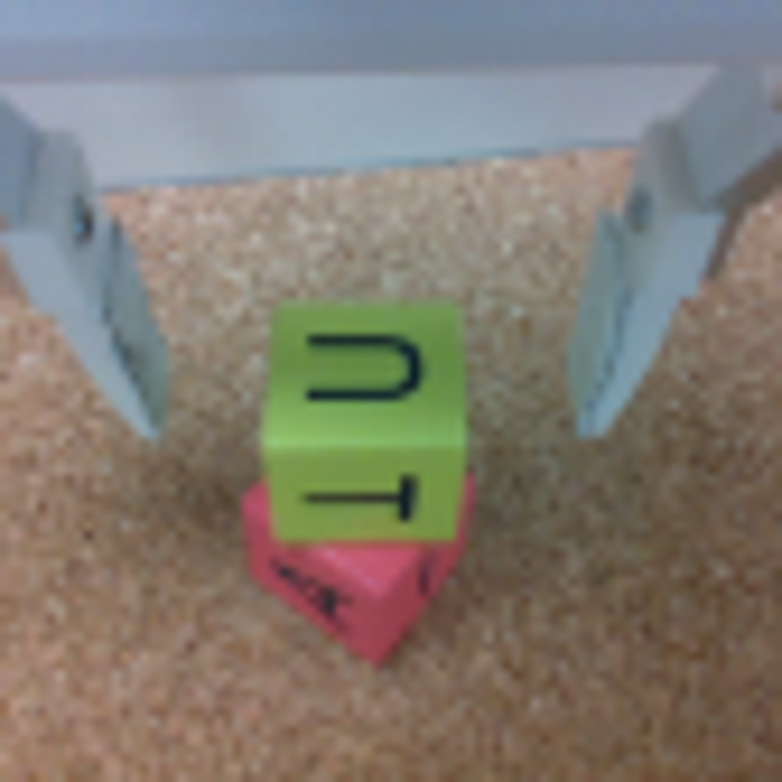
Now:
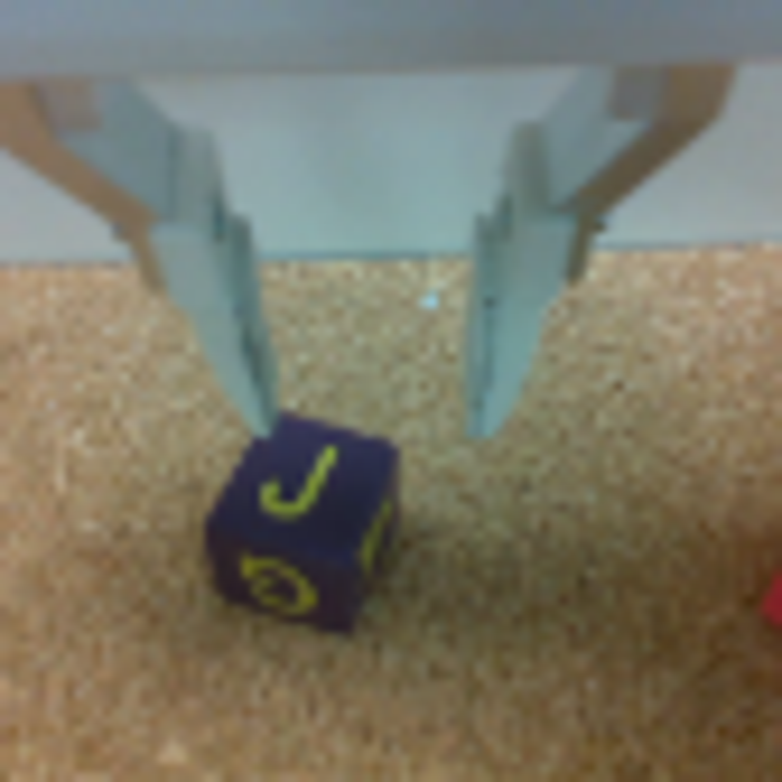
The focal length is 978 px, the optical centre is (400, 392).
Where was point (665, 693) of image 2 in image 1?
[136, 680]
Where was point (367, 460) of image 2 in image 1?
out of view
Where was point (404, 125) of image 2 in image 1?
out of view
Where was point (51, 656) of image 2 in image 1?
out of view
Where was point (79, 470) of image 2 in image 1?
out of view
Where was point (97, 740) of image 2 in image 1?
out of view
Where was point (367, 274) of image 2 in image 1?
out of view
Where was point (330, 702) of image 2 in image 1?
out of view
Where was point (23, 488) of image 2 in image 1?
out of view
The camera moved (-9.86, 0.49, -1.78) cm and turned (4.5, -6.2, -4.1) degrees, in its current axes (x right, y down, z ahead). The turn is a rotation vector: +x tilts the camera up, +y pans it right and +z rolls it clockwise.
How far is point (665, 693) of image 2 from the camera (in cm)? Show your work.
Same point in image 1: (136, 680)
Lens distortion: small
Without the rotation = (136, 680) rotated by (-4.5, 6.2, 4.1) degrees = (219, 741)
Parallax in x = 219 - 665 = -446 px
Pixels from centre = 219 - 400 = -181 px
Depth = (focal length * move right - pixels from centre * move ahead) / parallax = (978 * (-9.86) - (-181) * (-1.78)) / (-446) = (-9643.08 - 322.18) / (-446) = -9965.26 / (-446) = 22.3 cm
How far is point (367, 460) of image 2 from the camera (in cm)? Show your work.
Same point in image 1: out of view, so can't triangulate
Depth by eye ~ 22.6 cm
